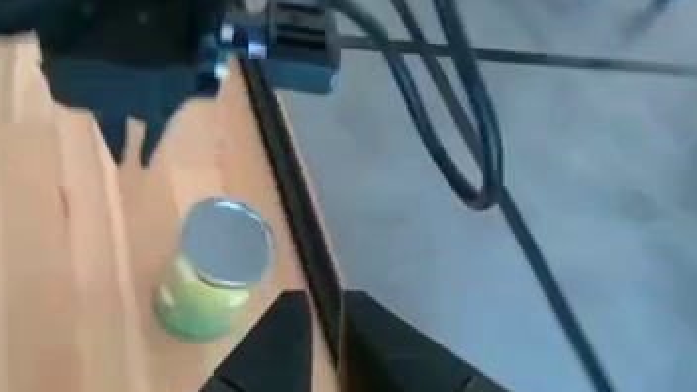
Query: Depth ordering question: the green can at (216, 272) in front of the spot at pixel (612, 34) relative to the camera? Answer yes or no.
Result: yes
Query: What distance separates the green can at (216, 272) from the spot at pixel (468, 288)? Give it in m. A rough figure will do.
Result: 1.5
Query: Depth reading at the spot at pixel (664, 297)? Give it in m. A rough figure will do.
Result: 2.1
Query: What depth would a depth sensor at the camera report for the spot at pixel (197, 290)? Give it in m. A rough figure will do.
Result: 0.4
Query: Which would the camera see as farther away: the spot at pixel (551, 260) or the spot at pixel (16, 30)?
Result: spot at pixel (551, 260)
